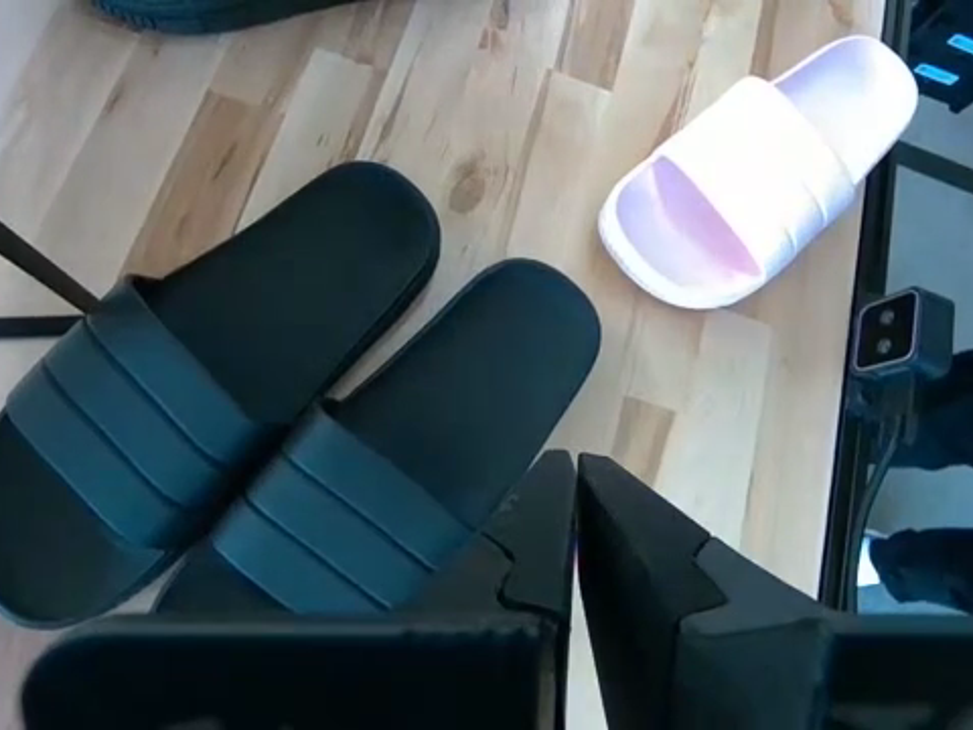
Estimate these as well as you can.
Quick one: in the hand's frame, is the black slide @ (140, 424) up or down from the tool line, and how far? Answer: Move 2.1 inches down.
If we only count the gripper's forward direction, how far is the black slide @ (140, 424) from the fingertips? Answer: Still 5.4 inches.
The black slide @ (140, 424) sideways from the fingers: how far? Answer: I'd say 6.4 inches to the left.
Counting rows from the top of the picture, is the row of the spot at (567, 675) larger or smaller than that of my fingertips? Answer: The row number is larger for the spot at (567, 675).
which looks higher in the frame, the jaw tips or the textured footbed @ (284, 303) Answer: In the frame, the textured footbed @ (284, 303) appears higher than the jaw tips.
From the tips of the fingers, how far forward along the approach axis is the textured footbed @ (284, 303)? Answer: 7.9 inches from the fingertips.
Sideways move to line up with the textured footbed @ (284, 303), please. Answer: 4.9 inches to the left, more or less.
